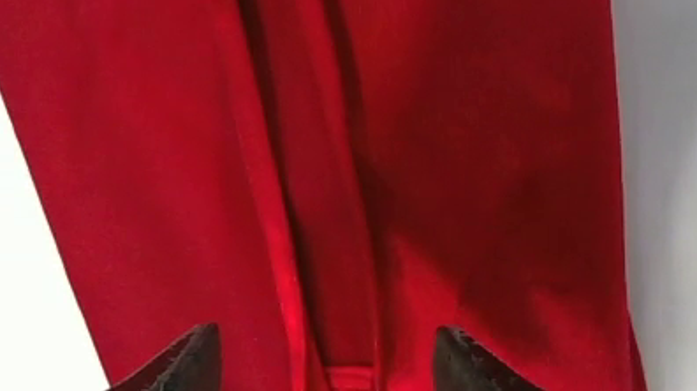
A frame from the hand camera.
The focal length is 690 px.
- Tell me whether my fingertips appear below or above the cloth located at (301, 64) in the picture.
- The fingertips appear below the cloth located at (301, 64) in the picture.
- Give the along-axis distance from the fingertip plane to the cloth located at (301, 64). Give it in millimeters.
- The gripper's remaining advance to be level with the cloth located at (301, 64) is 49 mm.
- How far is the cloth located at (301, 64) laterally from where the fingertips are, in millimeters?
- The lateral offset of the cloth located at (301, 64) from the gripper fingertips is 5 mm to the left.
